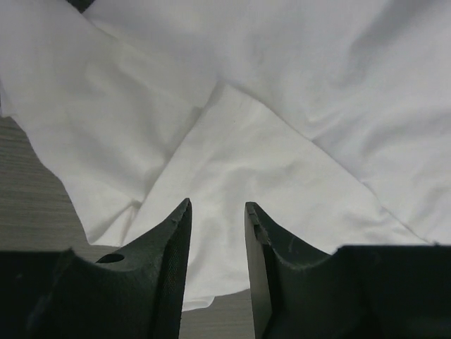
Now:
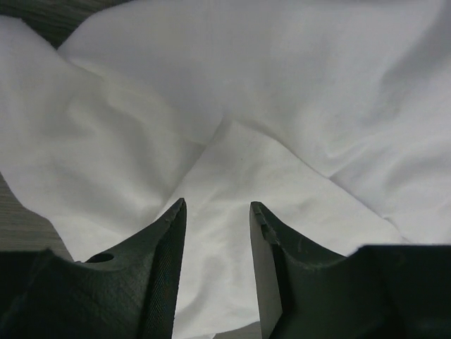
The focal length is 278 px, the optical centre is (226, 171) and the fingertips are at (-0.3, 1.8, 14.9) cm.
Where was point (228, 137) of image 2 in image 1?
[222, 100]
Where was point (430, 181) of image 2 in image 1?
[401, 148]
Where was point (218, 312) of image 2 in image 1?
[216, 274]
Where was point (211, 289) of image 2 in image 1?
[208, 250]
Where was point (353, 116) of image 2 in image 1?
[328, 80]
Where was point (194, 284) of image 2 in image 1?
[193, 246]
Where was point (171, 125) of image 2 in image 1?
[172, 88]
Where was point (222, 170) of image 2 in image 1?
[217, 132]
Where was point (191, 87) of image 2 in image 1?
[189, 51]
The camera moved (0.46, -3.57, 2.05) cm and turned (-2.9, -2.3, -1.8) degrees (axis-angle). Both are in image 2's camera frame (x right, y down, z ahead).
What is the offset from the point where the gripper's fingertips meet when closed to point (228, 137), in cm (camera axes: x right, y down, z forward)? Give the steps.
Match in image 1: (222, 100)
Lens distortion: small
Without the rotation = (222, 100) rotated by (2.9, 2.3, 1.8) degrees = (236, 85)
Parallax in y = 85 - 137 = -52 px
Pixels from centre = 85 - 171 = -86 px
Depth = (focal length × move down - pixels from centre × move ahead) / parallax = (278 × (-3.57) - (-86) × 2.05) / (-52) = (-992.46 - (-176.3)) / (-52) = -816.16 / (-52) = 15.7 cm
Right of the camera = (x - centre x) × depth / focal length = (228 - 226) × 15.7 / 278 = 0.1 cm
Down from the camera = (y - centre y) × depth / focal length = (137 - 171) × 15.7 / 278 = -1.9 cm
Offset = (right, down, depth) - fingertips = (0.1, -1.9, 15.7) - (-0.3, 1.8, 14.9) = (0.4, -3.7, 0.8) cm
Between the fingers? no
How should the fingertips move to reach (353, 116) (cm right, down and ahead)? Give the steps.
Match in image 1: (328, 80)
Lens distortion: small
Without the rotation = (328, 80) rotated by (2.9, 2.3, 1.8) degrees = (346, 66)
Parallax in y = 66 - 116 = -50 px
Pixels from centre = 66 - 171 = -105 px
Depth = (focal length × move down - pixels from centre × move ahead) / parallax = (278 × (-3.57) - (-105) × 2.05) / (-50) = (-992.46 - (-215.25)) / (-50) = -777.21 / (-50) = 15.5 cm
Right of the camera = (x - centre x) × depth / focal length = (353 - 226) × 15.5 / 278 = 7.1 cm
Down from the camera = (y - centre y) × depth / focal length = (116 - 171) × 15.5 / 278 = -3.1 cm
Offset = (right, down, depth) - fingertips = (7.1, -3.1, 15.5) - (-0.3, 1.8, 14.9) = (7.4, -4.9, 0.6) cm
Between the fingers? no
